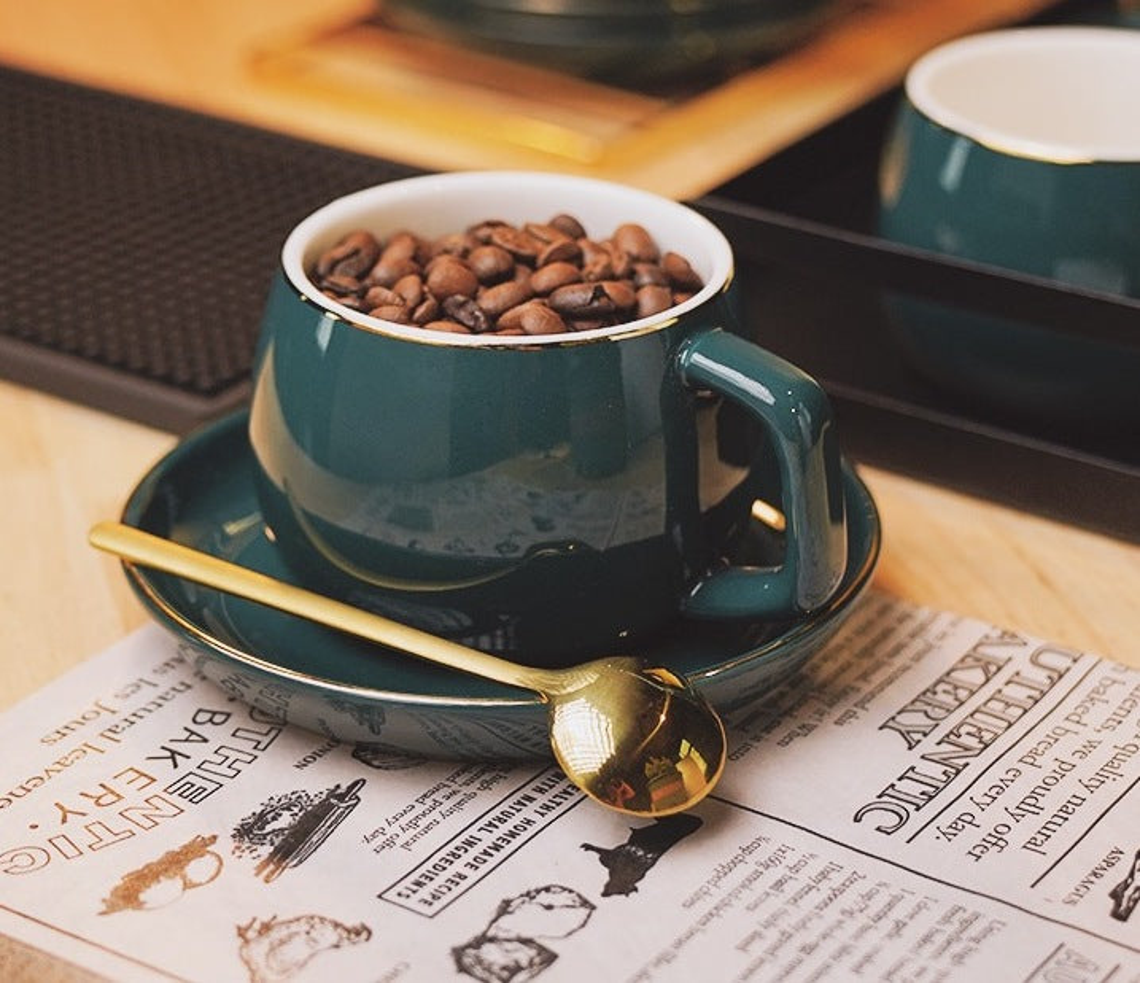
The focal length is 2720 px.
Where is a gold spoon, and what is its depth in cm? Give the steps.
Location: (585, 703)
Endpoints: (94, 527), (724, 765)
Apparent span = √((724 − 94)² + (765 − 527)²) = 673 px
Real span ≈ 12.3 cm
Distance from the camera = focal length × real span / apparent span = 2720 × 12.3 / 673 = 49.7 cm
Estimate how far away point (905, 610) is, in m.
0.573
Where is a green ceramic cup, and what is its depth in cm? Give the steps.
Location: (541, 444)
Endpoints: (255, 382), (841, 511)
Apparent span = √((841 − 255)² + (511 − 382)²) = 600 px
Real span ≈ 11.3 cm
Distance from the camera = focal length × real span / apparent span = 2720 × 11.3 / 600 = 51.2 cm
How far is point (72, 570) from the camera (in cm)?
58.4
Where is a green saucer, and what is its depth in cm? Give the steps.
Location: (398, 679)
Endpoints: (131, 584), (811, 654)
Apparent span = √((811 − 131)² + (654 − 584)²) = 684 px
Real span ≈ 13.2 cm
Distance from the camera = focal length × real span / apparent span = 2720 × 13.2 / 684 = 52.5 cm
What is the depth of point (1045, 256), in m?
0.600
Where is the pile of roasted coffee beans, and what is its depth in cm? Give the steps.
Location: (507, 279)
Endpoints: (310, 275), (698, 279)
Apparent span = √((698 − 310)² + (279 − 275)²) = 388 px
Real span ≈ 7.6 cm
Distance from the camera = focal length × real span / apparent span = 2720 × 7.6 / 388 = 53.3 cm
